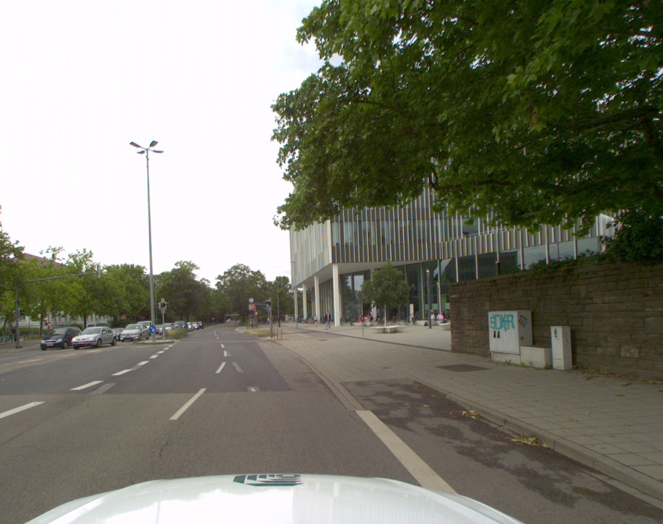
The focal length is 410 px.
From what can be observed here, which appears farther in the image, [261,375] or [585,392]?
[261,375]

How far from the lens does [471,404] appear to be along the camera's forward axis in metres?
6.97

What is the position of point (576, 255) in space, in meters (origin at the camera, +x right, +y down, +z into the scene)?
(5.31, -0.06, 10.40)

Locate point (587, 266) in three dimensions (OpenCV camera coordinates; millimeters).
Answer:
(5269, 169, 9860)

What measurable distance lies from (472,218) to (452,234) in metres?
39.5

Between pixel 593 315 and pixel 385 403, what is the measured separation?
17.2 feet

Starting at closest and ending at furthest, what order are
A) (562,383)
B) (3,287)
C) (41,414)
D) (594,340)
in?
(41,414)
(562,383)
(594,340)
(3,287)

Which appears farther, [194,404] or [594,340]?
[594,340]

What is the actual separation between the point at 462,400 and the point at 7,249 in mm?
38498

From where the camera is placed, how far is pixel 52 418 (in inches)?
218

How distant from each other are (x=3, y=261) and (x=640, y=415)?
3790 cm

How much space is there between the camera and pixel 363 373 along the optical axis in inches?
418

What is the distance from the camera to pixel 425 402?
7296 mm

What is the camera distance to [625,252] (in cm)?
864

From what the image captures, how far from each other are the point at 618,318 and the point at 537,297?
209cm

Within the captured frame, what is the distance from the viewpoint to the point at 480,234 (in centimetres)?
5906

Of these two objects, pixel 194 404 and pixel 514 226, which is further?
pixel 514 226

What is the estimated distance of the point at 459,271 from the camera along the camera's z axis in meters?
55.8

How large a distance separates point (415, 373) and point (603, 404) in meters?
4.18

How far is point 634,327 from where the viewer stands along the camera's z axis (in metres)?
8.72

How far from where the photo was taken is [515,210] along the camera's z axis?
60.0 feet

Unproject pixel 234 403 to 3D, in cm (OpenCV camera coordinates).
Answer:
(-175, 248, 692)

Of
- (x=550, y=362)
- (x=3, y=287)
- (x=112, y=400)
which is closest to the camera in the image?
(x=112, y=400)
